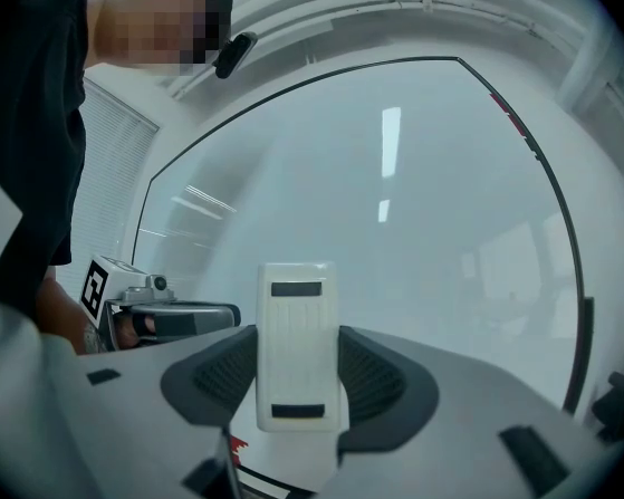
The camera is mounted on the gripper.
Which is nearer in depth, the surface at (169, 134) or the surface at (303, 143)?
the surface at (303, 143)
which of the surface at (200, 202) and the surface at (334, 376) does the camera see from farther away
the surface at (200, 202)
Of the surface at (381, 181) and the surface at (189, 102), which is a longer way from the camera?
the surface at (189, 102)
